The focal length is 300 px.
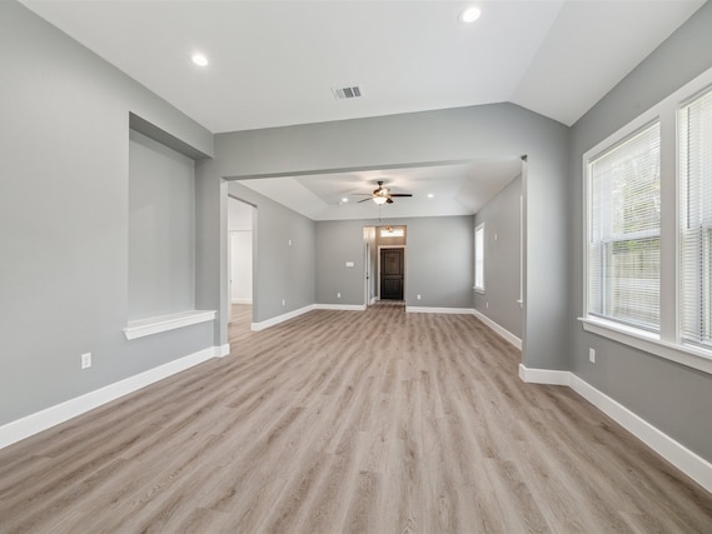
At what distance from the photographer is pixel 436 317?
25.3ft

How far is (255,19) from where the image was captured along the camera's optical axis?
216cm

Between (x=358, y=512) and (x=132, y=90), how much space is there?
12.6ft

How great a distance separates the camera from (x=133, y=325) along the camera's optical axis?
2.89 metres

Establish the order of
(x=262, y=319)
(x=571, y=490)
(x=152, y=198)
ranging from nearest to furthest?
(x=571, y=490), (x=152, y=198), (x=262, y=319)

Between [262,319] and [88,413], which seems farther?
[262,319]

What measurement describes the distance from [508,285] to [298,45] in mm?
4731

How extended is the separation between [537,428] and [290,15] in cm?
351

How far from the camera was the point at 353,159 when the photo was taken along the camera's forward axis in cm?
359

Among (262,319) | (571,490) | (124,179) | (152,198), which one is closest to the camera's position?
(571,490)

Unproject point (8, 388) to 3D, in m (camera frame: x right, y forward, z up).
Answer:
(-2.33, 1.87, -0.81)

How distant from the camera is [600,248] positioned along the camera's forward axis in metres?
2.84

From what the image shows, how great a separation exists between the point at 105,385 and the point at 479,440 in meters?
3.08

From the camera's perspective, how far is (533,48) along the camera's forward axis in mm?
2509

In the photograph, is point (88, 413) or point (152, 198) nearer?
point (88, 413)

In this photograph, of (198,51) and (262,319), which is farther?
(262,319)

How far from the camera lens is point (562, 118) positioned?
315 cm

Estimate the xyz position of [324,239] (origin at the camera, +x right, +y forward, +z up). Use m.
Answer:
(-0.96, 8.85, 0.82)

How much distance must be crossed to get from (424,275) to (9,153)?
25.6ft

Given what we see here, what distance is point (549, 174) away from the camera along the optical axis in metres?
3.26

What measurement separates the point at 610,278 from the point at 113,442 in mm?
4086

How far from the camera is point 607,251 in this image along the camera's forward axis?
275 cm

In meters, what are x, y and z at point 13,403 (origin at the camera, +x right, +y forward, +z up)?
(-2.32, 1.90, -0.92)
